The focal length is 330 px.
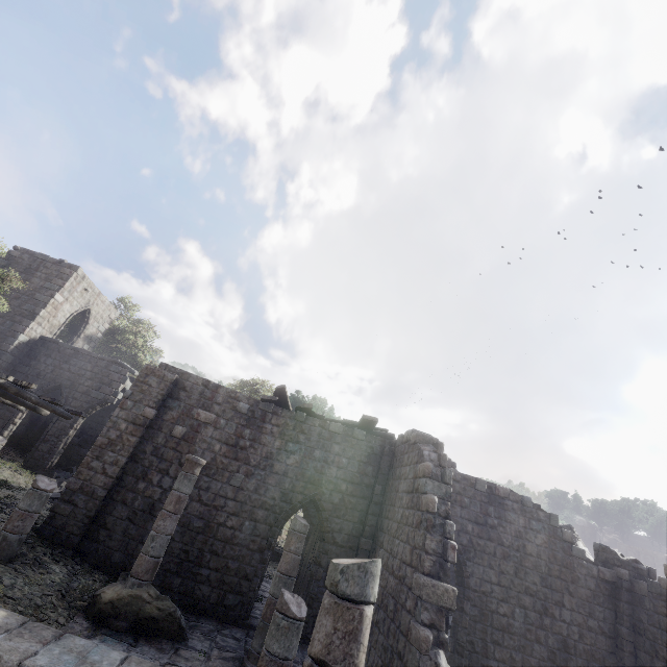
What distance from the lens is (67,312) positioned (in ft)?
69.8

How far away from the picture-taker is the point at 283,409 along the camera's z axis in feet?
44.7

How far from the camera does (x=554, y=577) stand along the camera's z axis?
12328 mm

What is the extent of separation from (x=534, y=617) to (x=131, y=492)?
14.7 metres

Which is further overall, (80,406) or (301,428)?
(80,406)

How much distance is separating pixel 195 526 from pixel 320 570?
14.8 feet

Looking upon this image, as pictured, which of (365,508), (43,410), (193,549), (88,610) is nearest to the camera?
(88,610)

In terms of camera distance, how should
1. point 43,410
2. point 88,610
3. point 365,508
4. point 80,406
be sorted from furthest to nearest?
point 80,406
point 43,410
point 365,508
point 88,610

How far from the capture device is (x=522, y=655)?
443 inches

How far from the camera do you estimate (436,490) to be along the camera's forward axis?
28.3ft

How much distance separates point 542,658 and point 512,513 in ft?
14.1

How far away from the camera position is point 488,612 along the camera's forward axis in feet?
38.1

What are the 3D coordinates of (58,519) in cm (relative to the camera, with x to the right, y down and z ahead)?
(-883, 598, 1072)

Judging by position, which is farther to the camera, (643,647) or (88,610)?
(643,647)

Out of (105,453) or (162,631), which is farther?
(105,453)

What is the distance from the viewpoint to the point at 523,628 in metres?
11.5

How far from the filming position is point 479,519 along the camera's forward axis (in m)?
12.8

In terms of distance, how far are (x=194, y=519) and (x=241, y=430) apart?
10.6ft

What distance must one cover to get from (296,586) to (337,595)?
11388mm

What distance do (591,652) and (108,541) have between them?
16.8m

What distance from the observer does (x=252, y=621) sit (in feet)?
35.1

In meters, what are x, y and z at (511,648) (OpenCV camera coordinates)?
(6.01, 10.66, 11.27)

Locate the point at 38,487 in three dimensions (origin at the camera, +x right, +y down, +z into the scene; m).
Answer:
(-7.77, 4.04, 8.77)
